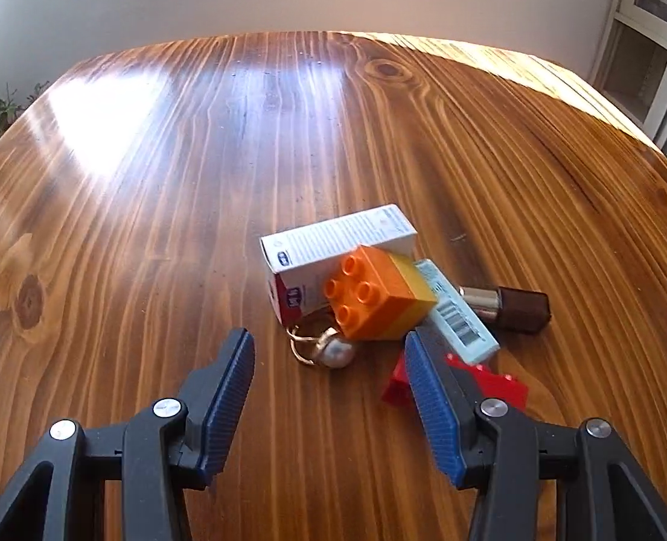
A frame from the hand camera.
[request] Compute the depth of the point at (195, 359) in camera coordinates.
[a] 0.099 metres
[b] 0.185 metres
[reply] b
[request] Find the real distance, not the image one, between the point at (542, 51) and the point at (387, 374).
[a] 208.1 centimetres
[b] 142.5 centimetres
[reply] b
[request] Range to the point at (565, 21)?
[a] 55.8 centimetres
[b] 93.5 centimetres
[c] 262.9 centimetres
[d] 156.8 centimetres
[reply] b
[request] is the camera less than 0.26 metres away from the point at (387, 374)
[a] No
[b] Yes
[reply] b
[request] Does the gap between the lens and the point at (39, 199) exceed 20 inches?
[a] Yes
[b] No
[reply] b
